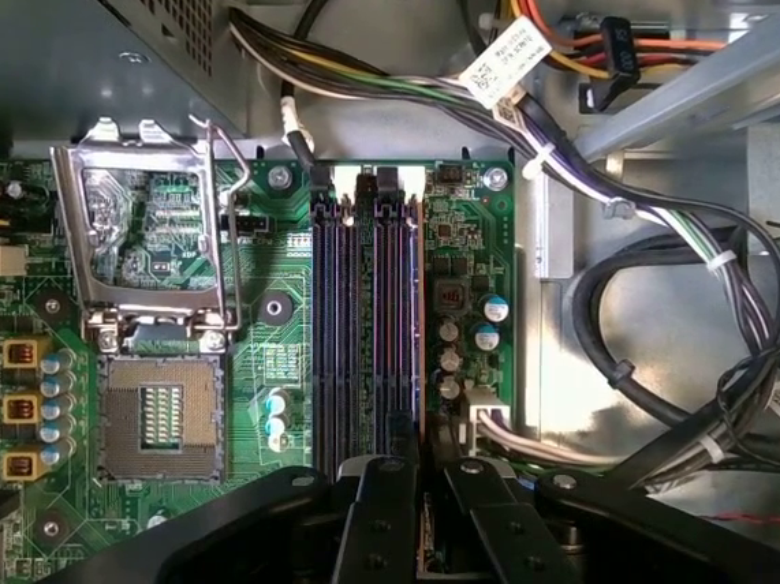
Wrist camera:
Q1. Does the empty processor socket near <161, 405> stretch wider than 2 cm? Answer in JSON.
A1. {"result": true}

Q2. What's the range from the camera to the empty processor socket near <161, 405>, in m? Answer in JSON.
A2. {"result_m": 0.181}

